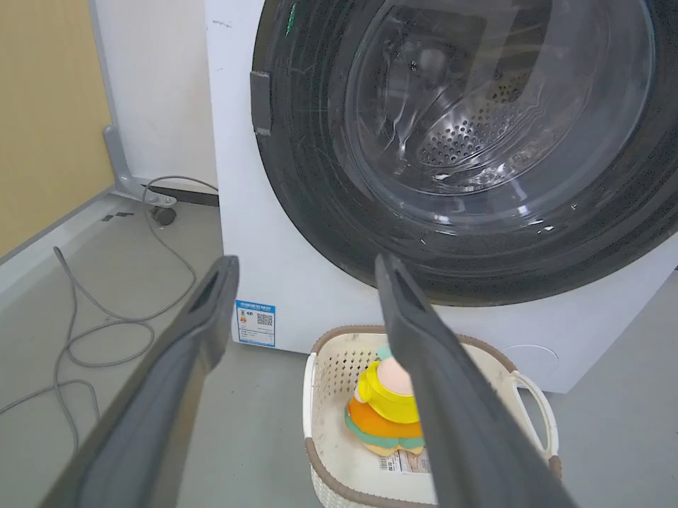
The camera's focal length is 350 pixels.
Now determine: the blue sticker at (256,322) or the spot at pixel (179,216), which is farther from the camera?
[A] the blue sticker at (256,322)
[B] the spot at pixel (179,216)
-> [B]
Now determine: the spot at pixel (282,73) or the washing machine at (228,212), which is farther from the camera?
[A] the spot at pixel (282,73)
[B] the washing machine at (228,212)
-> [B]
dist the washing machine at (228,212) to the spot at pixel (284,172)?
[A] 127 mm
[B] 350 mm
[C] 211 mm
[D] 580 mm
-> [A]
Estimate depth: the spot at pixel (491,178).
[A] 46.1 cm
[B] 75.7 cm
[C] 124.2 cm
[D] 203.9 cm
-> [A]
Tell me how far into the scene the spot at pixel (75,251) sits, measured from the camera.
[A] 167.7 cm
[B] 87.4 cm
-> [B]
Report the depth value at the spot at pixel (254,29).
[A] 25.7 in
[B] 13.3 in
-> [B]
